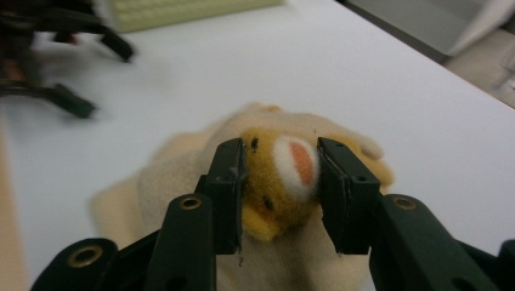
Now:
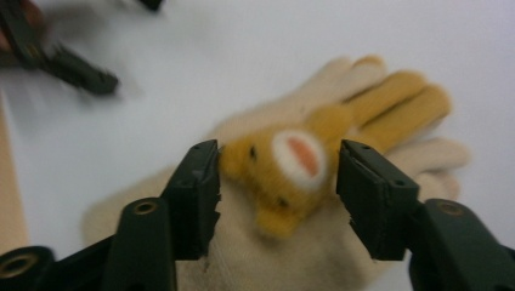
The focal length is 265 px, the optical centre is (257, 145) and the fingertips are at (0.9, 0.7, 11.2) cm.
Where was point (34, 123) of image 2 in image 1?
[27, 135]
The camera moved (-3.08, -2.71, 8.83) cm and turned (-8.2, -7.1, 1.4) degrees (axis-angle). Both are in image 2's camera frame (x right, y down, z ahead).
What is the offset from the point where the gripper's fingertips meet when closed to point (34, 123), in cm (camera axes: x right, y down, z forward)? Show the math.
Match in image 1: (27, 135)
Lens distortion: small
Corrected for the turn = (27, 135) rotated by (8.2, 7.1, -1.4) degrees = (76, 104)
Parallax in x = 76 - 34 = 42 px
Pixels from centre = 76 - 257 = -181 px
Depth = (focal length × move right - pixels from centre × move ahead) / parallax = (265 × (-3.08) - (-181) × 8.83) / 42 = (-816.2 - (-1598.23)) / 42 = 782.03 / 42 = 18.6 cm
Right of the camera ≈ -15.8 cm
Down from the camera ≈ -1.6 cm
Offset = (right, down, depth) - fingertips = (-15.8, -1.6, 18.6) - (0.9, 0.7, 11.2) = (-16.7, -2.3, 7.4) cm
If I closed now, would that point be between the fingertips? no
